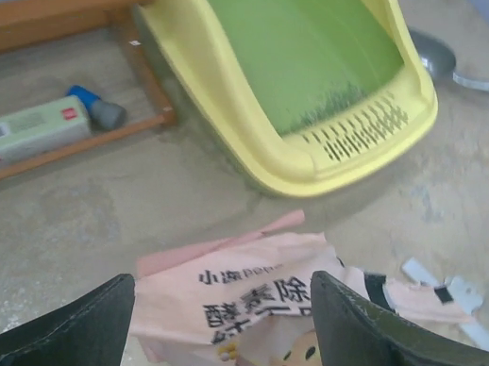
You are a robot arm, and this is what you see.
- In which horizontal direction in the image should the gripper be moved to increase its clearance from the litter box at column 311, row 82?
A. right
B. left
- B
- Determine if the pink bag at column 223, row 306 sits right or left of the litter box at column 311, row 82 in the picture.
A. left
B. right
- A
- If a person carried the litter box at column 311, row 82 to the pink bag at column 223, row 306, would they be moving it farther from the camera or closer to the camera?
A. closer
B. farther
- A
